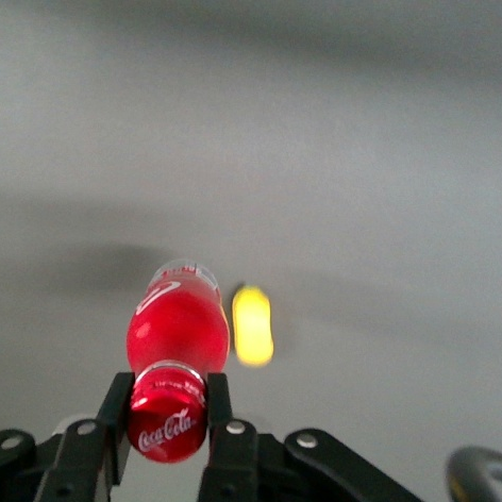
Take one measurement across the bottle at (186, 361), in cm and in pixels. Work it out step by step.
Actual span ≈ 4.2 cm
Endpoints: (129, 361), (224, 361)
Apparent span = 224 − 129 = 95 px
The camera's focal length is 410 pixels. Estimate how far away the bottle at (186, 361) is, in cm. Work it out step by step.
Depth = focal length × actual span ÷ apparent span = 410 × 4.2 ÷ 95 = 18.1 cm
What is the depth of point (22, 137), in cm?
42.0
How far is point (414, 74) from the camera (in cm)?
39.1
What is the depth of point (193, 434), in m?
0.126
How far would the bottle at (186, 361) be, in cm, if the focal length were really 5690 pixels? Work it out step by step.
Depth = focal length × actual span ÷ apparent span = 5690 × 4.2 ÷ 95 = 251.6 cm
